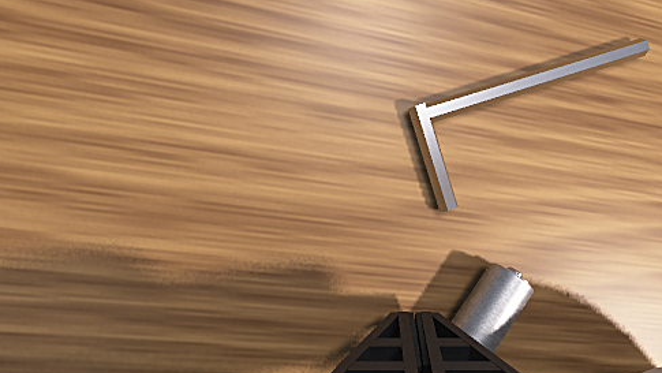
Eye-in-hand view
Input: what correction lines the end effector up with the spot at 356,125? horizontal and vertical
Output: 0.5 inches left and 1.4 inches up, then it's aligned.
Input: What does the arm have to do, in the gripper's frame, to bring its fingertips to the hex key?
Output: Estimate: 0.8 inches right, 1.6 inches up and 0.9 inches forward.
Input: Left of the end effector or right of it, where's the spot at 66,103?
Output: Easy: left.
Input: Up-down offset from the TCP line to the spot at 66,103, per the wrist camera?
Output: Around 1.7 inches up, I think.
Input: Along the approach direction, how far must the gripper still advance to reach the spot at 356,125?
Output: The spot at 356,125: 0.7 inches.
